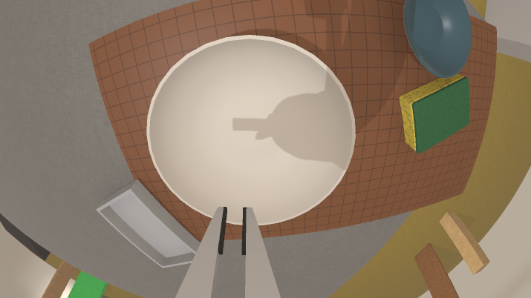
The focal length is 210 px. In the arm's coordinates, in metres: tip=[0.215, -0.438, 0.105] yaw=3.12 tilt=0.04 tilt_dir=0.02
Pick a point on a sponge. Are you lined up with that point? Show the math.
Sponge: at (435, 111)
Going straight down, the gripper lands at: (243, 147)
Offset right in the picture ≈ 0.216 m
Offset up in the picture ≈ 0.067 m
Picture right, in the arm's axes = (cos(yaw), sin(yaw)) = (cos(3.12), sin(3.12)) = (-1.000, 0.022)
Picture up, in the arm's axes = (-sin(yaw), cos(yaw)) = (-0.022, -1.000)
Move = offset right · picture right + offset up · picture up = 0.216 · (-1.000, 0.022) + 0.067 · (-0.022, -1.000) = (-0.217, -0.062) m
Goal = tip + move = (0.215, -0.438) + (-0.217, -0.062) = (-0.002, -0.500) m
Length of the move = √((-0.217)² + (-0.062)²) = 0.226 m
Lined up (within 0.02 m)? 0.226 ≥ 0.02, so no
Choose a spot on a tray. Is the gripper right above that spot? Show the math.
Tray: at (148, 226)
Going straight down, the gripper lands at: (243, 147)
Offset right in the picture ≈ -0.162 m
Offset up in the picture ≈ -0.154 m
Picture right, in the arm's axes = (cos(yaw), sin(yaw)) = (cos(3.12), sin(3.12)) = (-1.000, 0.022)
Picture up, in the arm's axes = (-sin(yaw), cos(yaw)) = (-0.022, -1.000)
Move = offset right · picture right + offset up · picture up = -0.162 · (-1.000, 0.022) + (-0.154) · (-0.022, -1.000) = (0.165, 0.150) m
Goal = tip + move = (0.215, -0.438) + (0.165, 0.150) = (0.380, -0.288) m
Length of the move = √(0.165² + 0.150²) = 0.223 m
Lined up (within 0.02 m)? 0.223 ≥ 0.02, so no
